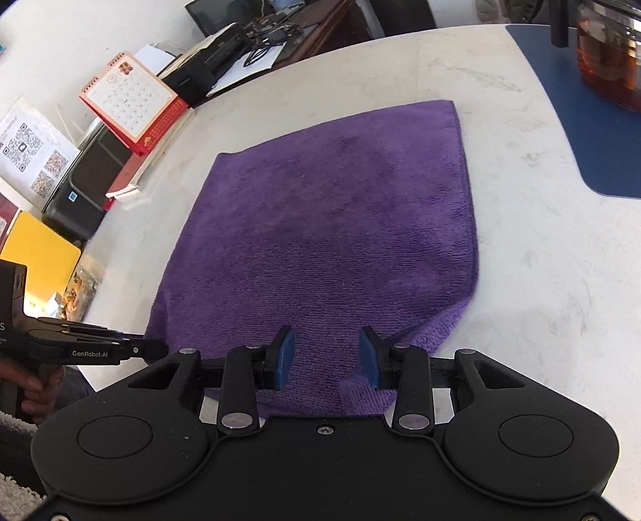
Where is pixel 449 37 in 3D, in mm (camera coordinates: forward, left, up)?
(344, -198, 364)

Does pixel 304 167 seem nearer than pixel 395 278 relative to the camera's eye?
No

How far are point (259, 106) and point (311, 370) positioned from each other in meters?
0.460

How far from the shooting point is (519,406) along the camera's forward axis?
0.181ft

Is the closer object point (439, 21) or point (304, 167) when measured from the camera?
point (304, 167)

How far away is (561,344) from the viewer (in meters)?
0.134

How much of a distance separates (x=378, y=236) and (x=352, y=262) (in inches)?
1.10

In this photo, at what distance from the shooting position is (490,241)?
0.609 ft

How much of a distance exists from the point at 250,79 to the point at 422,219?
698mm

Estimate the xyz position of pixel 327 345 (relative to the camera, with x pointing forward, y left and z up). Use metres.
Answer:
(0.201, -0.002, -0.054)

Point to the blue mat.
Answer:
(581,132)

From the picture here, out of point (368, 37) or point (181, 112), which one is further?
point (368, 37)

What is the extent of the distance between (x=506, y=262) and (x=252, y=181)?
0.928 ft

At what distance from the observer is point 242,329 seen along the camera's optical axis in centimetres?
24.1

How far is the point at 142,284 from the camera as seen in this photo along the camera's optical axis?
0.366 m

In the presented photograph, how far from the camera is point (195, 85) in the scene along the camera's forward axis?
74.6 cm

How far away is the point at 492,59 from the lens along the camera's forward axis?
277mm

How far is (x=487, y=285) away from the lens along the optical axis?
0.174m
